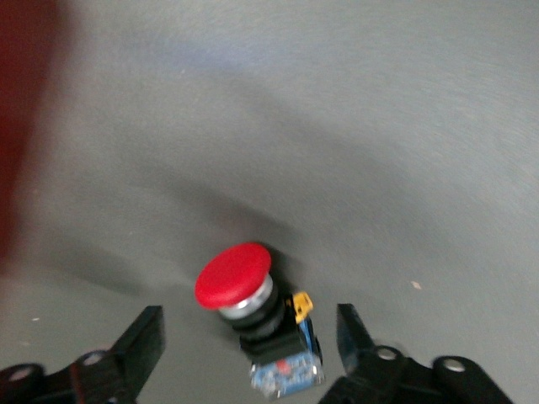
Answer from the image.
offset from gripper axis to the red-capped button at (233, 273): left by 0.6cm, then up by 3.4cm
